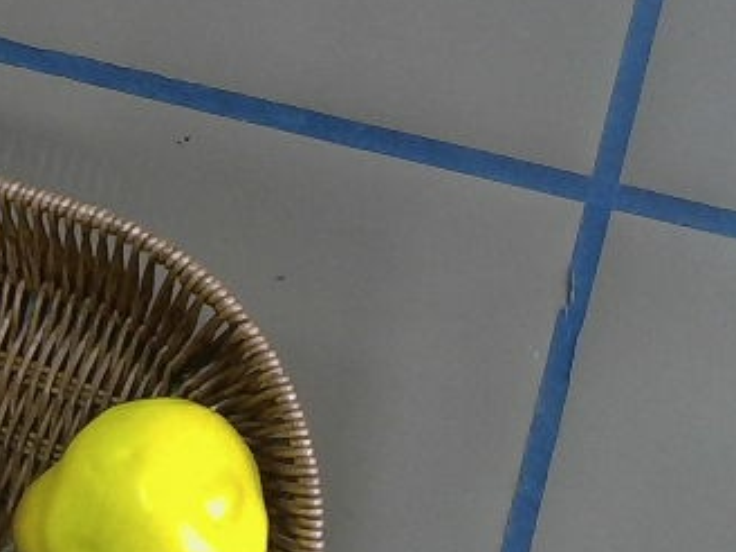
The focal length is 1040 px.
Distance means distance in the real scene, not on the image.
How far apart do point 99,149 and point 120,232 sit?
2.45 inches

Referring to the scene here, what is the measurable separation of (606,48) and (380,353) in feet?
0.469

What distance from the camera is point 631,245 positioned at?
15.19 inches

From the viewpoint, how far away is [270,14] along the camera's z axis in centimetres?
39.3

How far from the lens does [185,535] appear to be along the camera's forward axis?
1.050ft

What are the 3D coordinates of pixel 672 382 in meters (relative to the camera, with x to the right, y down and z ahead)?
(0.112, 0.039, 0.386)

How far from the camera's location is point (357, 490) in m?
0.392

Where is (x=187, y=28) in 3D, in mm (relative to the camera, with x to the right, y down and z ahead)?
(-70, -96, 396)

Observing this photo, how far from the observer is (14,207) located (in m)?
0.359

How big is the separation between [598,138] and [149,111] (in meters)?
0.171

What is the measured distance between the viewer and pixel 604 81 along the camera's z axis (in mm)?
385

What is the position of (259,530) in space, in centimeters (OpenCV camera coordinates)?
(-3.5, 8.2, 34.2)

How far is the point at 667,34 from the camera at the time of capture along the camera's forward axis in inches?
15.11

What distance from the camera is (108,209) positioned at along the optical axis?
398mm

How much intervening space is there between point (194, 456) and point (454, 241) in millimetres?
126

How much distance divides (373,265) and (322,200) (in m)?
0.032

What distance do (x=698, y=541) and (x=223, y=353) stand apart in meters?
0.186

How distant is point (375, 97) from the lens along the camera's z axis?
15.39 inches
